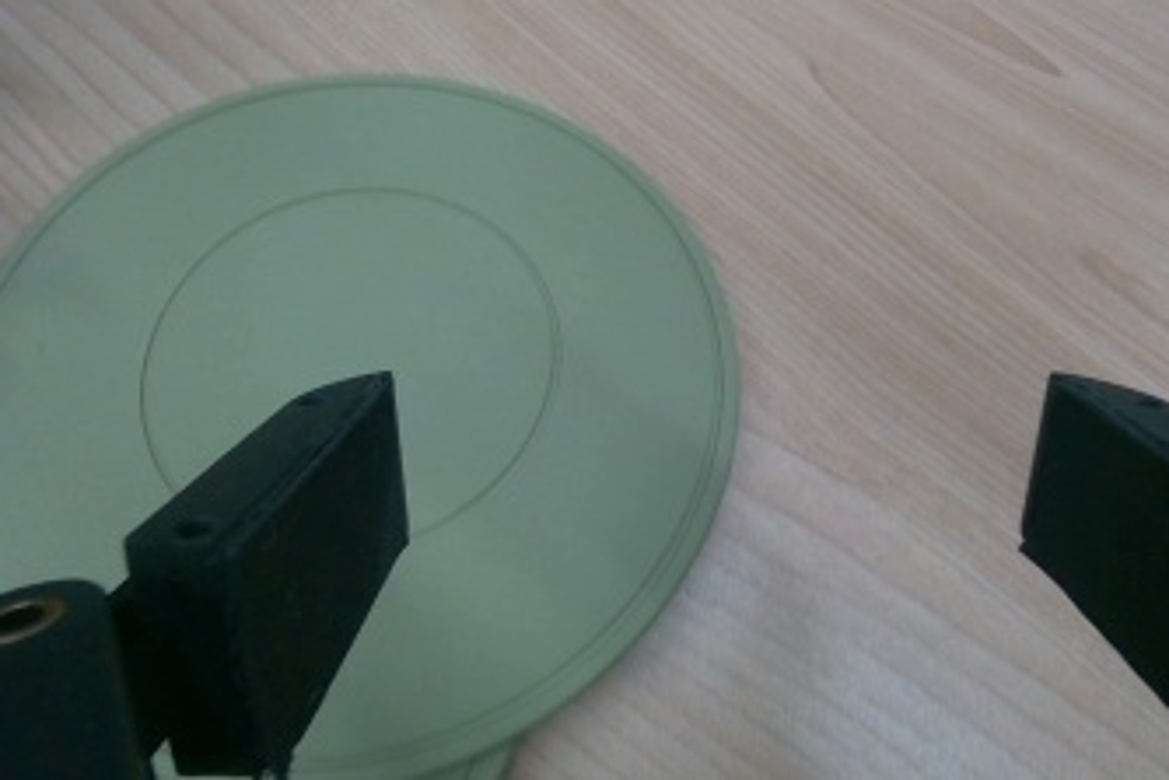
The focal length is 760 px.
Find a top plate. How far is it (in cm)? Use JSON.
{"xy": [365, 225], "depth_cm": 17.3}
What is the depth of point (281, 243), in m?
0.17
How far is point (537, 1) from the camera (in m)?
0.22
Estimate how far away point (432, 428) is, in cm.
15.3
